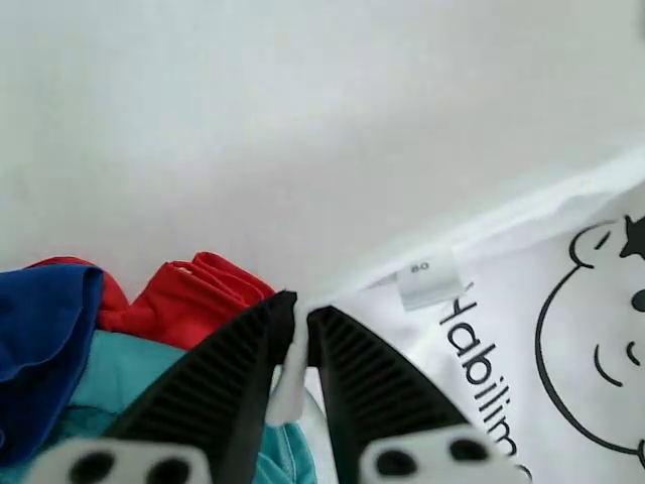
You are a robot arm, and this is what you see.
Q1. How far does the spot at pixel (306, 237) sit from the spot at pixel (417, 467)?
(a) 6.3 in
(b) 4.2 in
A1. a

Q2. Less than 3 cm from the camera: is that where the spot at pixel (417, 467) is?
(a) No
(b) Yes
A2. a

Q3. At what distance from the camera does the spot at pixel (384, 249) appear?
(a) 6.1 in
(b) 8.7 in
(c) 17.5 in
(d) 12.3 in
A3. b

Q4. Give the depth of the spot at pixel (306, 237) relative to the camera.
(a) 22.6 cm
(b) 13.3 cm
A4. a

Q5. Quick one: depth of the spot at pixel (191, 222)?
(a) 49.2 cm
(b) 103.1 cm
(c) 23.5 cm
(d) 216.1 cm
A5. c

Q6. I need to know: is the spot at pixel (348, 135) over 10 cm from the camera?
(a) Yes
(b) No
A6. a

